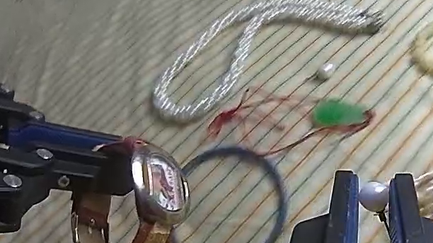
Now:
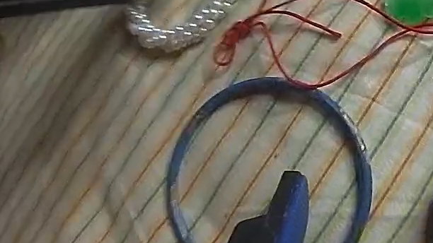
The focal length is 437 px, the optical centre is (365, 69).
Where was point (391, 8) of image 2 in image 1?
[316, 116]
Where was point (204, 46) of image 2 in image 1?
[201, 123]
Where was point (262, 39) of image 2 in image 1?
[238, 124]
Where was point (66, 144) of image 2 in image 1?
hidden
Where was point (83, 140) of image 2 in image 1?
hidden
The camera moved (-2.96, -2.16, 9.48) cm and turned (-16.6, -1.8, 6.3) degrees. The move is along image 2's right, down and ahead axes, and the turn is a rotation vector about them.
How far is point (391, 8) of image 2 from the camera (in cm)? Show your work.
Same point in image 1: (316, 116)
Lens distortion: small
With the camera's turn undone = (316, 116) rotated by (16.6, 1.8, -6.3) degrees = (328, -7)
Disparity in x = 328 - 391 = -63 px
Pixels from centre = 328 - 365 = -37 px
Depth = (focal length × move right - pixels from centre × move ahead) / disparity = (437 × (-2.96) - (-37) × 9.48) / (-63) = (-1293.52 - (-350.76)) / (-63) = -942.76 / (-63) = 15.0 cm
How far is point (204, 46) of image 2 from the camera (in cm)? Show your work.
Same point in image 1: (201, 123)
Lens distortion: too large to triangulate
Depth ≈ 15.6 cm
